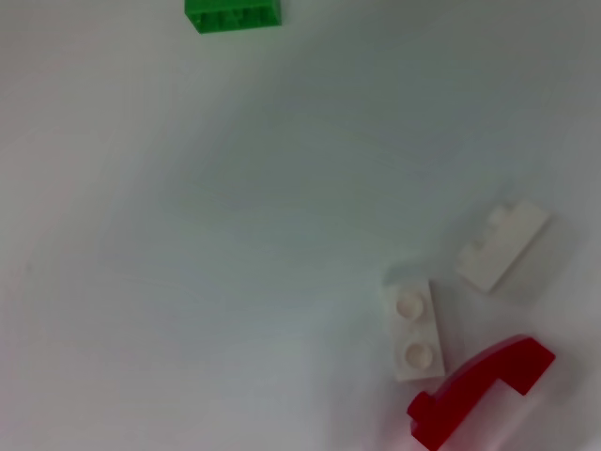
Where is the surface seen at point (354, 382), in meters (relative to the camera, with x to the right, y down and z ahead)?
(0.016, 0.053, 0.195)

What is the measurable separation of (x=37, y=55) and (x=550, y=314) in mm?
213

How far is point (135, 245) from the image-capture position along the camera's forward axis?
0.213 metres

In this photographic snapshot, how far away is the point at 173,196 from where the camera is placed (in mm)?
213

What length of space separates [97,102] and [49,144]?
0.081 ft

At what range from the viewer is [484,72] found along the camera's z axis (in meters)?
0.198

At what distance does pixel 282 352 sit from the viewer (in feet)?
0.660

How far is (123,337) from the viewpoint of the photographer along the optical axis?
0.211 m

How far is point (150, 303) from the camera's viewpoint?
21.0 cm

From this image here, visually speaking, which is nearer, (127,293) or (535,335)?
(535,335)

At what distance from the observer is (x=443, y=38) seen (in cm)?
20.1

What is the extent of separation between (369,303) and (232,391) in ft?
0.189

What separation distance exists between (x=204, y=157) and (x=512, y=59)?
4.50 inches

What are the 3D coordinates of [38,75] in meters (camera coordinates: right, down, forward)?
(-0.105, -0.060, 0.225)

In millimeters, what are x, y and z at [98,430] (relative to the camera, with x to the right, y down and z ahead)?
(-76, 74, 208)

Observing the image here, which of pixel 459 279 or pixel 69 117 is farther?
pixel 69 117

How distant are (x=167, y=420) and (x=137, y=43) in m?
0.141

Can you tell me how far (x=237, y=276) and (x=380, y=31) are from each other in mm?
102

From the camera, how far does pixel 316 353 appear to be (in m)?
0.199

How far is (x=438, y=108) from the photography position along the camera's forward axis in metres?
0.200
